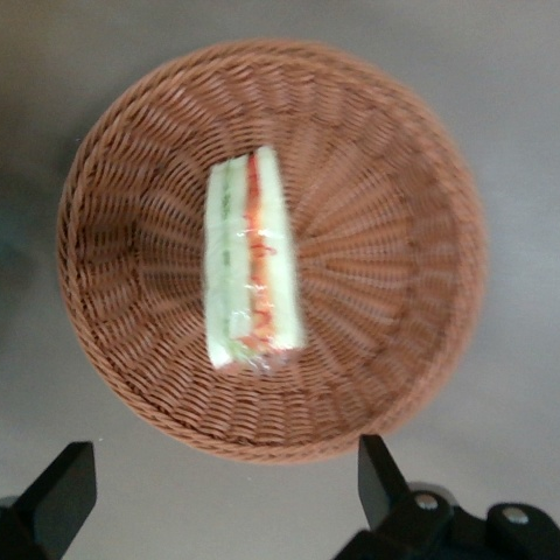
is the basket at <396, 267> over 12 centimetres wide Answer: yep
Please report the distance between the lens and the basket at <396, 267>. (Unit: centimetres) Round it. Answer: 35 centimetres
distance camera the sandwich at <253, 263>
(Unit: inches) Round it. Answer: 11 inches
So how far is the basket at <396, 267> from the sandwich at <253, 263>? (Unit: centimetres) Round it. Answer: 13 centimetres
